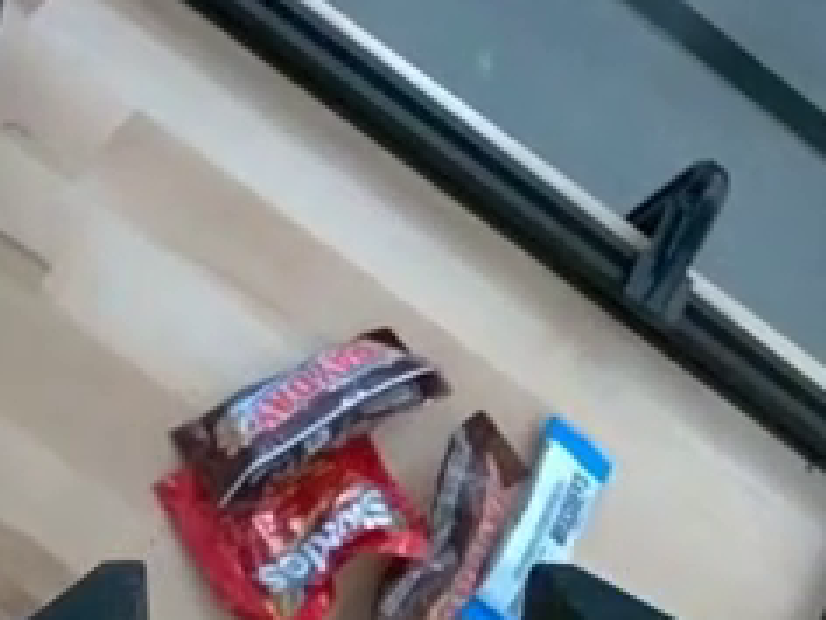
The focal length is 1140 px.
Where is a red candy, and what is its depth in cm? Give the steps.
Location: (271, 544)
Endpoints: (207, 576), (382, 465)
Apparent span = √((382 − 207)² + (576 − 465)²) = 207 px
Actual span ≈ 7.3 cm
Distance = focal length × actual span ÷ apparent span = 1140 × 7.3 ÷ 207 = 40.2 cm
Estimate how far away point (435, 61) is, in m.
1.529
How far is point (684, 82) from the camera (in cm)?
163.7
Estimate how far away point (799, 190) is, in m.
1.635
